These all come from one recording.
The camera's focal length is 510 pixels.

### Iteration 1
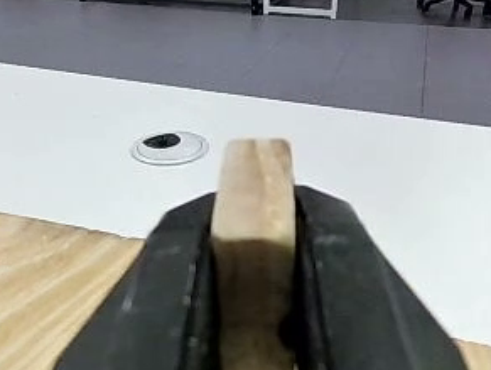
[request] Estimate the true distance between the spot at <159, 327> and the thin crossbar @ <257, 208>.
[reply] 0.9 inches
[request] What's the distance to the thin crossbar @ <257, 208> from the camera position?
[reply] 3.1 inches
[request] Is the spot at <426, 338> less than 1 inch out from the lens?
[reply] no

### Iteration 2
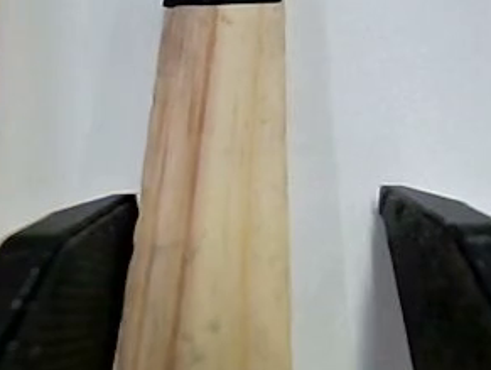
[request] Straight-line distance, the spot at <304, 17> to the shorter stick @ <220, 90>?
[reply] 1.5 inches
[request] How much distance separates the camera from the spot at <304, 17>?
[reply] 4.8 inches
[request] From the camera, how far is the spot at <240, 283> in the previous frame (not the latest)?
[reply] 3.0 inches

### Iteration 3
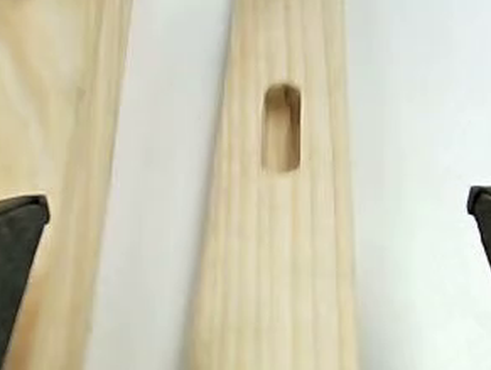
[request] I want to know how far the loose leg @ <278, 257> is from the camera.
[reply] 4.8 inches
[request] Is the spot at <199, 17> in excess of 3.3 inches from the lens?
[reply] yes
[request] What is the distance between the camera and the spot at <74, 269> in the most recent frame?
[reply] 5.3 inches
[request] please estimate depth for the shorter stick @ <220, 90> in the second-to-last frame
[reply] 3.8 inches
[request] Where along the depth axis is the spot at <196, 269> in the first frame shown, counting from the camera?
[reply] 2.8 inches
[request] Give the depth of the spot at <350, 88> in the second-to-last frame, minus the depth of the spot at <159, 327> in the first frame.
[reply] 2.0 inches
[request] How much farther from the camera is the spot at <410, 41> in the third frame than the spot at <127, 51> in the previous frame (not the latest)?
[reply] 2.0 inches
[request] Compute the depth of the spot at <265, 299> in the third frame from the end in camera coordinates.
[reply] 3.0 inches
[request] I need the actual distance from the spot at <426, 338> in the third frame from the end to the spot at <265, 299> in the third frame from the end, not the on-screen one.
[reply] 0.9 inches
